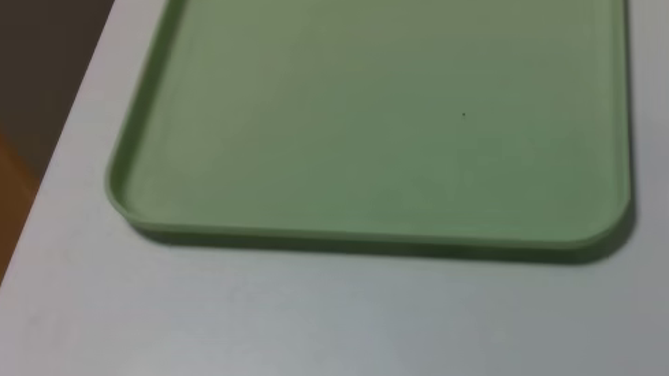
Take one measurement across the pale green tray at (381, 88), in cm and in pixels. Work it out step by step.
True size ≈ 25.8 cm
Edge pixels: (134, 99), (630, 99)
Size in the image = 630 - 134 = 496 px
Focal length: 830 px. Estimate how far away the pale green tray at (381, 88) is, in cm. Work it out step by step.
Depth = focal length · true size / size in the image = 830 · 25.8 / 496 = 43.2 cm
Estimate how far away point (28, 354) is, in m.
0.364
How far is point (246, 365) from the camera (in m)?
0.354
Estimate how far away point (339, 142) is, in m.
0.424
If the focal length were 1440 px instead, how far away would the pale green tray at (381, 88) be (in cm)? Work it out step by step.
Depth = focal length · true size / size in the image = 1440 · 25.8 / 496 = 74.9 cm
